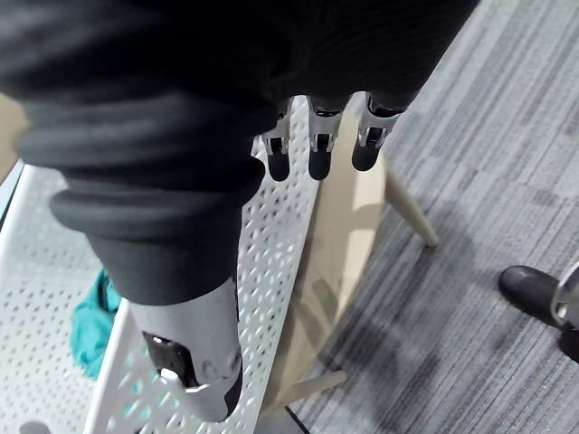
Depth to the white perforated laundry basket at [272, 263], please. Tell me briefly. Looks like 177 mm.
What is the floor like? Grey striped carpet
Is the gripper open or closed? Open
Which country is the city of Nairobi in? Kenya
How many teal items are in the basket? One
